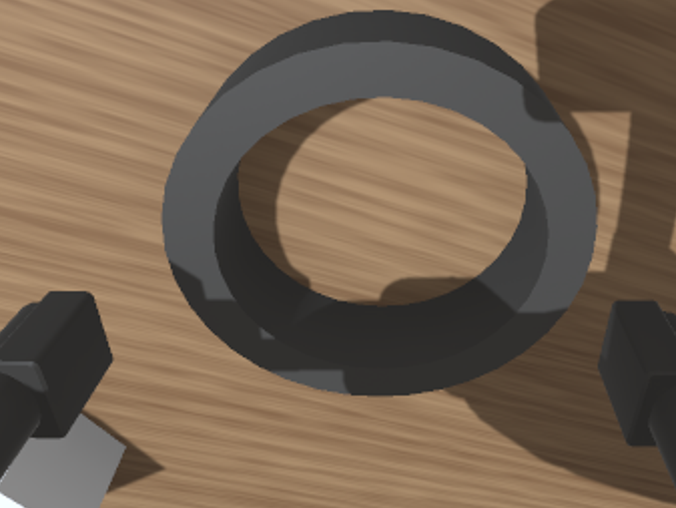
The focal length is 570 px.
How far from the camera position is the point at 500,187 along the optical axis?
14.5 cm

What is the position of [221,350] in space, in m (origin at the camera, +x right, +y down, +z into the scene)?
(-0.035, 0.029, 0.188)

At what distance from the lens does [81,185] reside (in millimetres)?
154

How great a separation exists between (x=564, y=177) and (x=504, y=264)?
0.141 ft

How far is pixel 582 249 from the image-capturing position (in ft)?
0.412

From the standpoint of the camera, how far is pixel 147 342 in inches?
7.40

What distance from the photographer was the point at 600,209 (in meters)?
0.146

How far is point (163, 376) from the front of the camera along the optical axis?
197 mm

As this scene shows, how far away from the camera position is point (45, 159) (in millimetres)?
151

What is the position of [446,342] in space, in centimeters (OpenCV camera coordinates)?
(3.0, 2.3, 15.4)

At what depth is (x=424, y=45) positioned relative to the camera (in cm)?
10.1

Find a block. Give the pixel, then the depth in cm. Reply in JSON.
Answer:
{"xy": [45, 498], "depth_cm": 19.0}
